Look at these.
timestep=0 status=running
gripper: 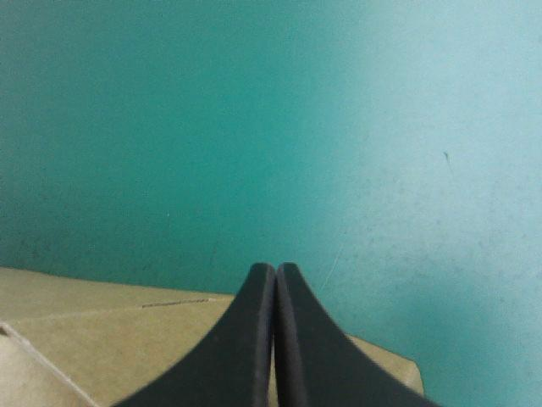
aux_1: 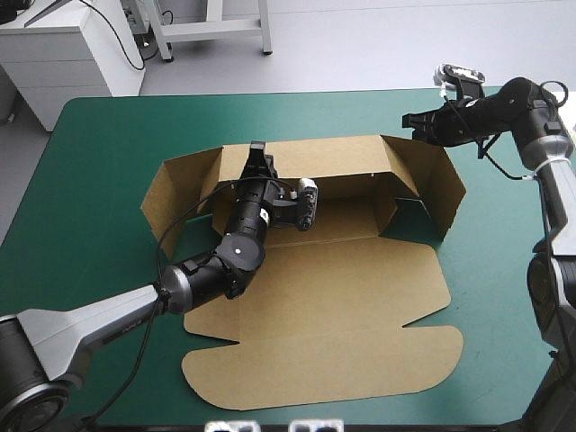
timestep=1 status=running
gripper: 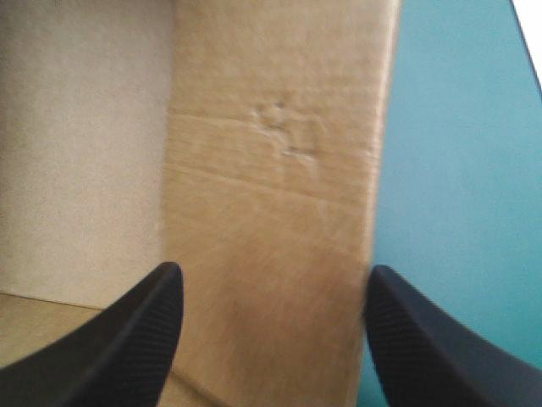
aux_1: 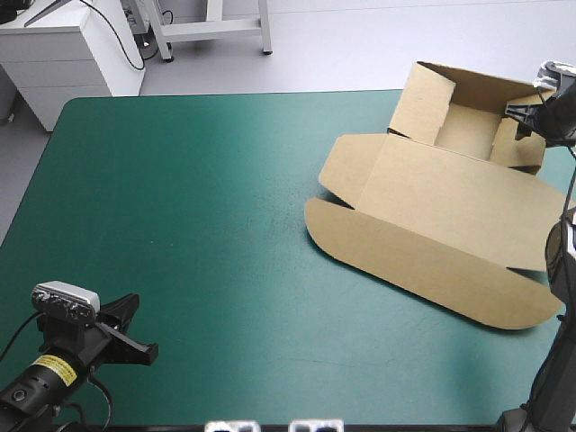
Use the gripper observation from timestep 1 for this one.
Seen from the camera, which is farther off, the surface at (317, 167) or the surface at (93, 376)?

I'd go with the surface at (317, 167).

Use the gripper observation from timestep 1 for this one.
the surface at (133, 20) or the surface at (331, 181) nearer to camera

The surface at (331, 181), it seems.

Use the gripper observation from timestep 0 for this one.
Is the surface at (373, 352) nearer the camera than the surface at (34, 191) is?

Yes

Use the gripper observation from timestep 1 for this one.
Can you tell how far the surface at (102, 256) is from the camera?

About 9.8 inches from the camera.

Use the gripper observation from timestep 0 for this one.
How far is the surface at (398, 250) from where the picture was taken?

It's about 10.0 inches away.

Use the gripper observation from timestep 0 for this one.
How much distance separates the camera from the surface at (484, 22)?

It's roughly 10.2 inches from the lens.

